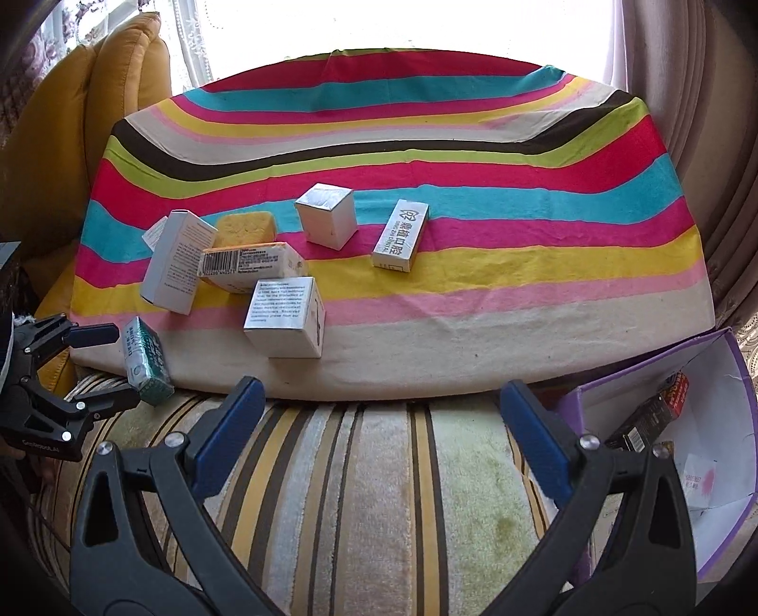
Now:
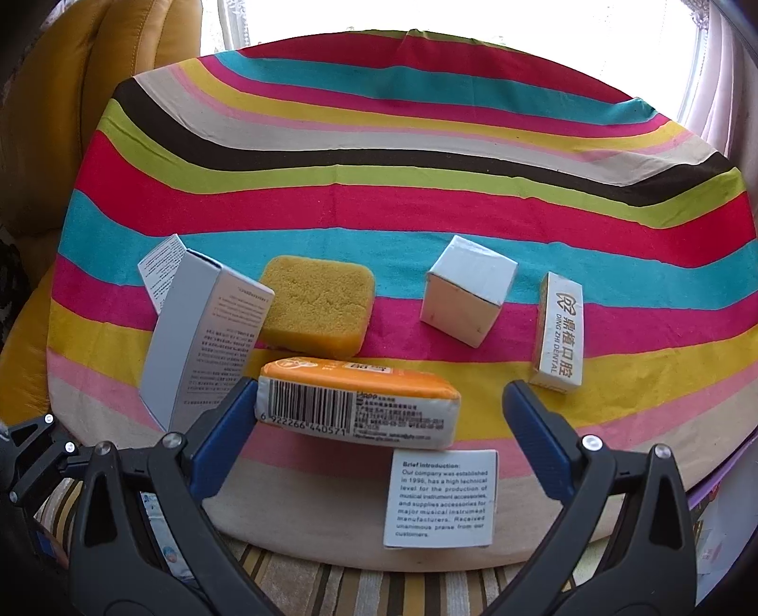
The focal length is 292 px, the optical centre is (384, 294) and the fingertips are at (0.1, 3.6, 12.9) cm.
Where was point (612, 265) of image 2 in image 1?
[481, 194]
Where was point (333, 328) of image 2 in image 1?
[245, 241]
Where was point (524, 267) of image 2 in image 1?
[390, 203]
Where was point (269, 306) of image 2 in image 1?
[215, 237]
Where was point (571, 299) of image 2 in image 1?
[414, 212]
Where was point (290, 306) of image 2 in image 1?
[226, 236]
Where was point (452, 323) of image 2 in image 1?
[319, 235]
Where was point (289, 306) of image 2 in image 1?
[226, 236]
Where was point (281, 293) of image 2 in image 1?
[222, 231]
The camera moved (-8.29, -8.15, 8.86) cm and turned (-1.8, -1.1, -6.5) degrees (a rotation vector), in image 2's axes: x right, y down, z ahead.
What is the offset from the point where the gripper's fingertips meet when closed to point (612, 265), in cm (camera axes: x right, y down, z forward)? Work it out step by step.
Same point in image 1: (481, 194)
Lens distortion: too large to triangulate
Depth by eye ≈ 20.6 cm
Right of the camera ≈ 21.0 cm
Down from the camera ≈ -2.6 cm
Offset = (right, down, depth) - fingertips = (21.0, -2.6, 20.6) - (0.1, 3.6, 12.9) = (20.9, -6.2, 7.7) cm
Between the fingers? no
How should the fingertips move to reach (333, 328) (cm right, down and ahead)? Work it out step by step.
Same point in image 1: (245, 241)
Lens distortion: too large to triangulate
Depth by eye ≈ 13.9 cm
Right of the camera = (x - centre x) * depth / focal length = (333 - 384) * 13.9 / 292 = -2.4 cm
Down from the camera = (y - centre y) * depth / focal length = (328 - 294) * 13.9 / 292 = 1.6 cm
Offset = (right, down, depth) - fingertips = (-2.4, 1.6, 13.9) - (0.1, 3.6, 12.9) = (-2.5, -2.0, 1.0) cm
Between the fingers? maybe
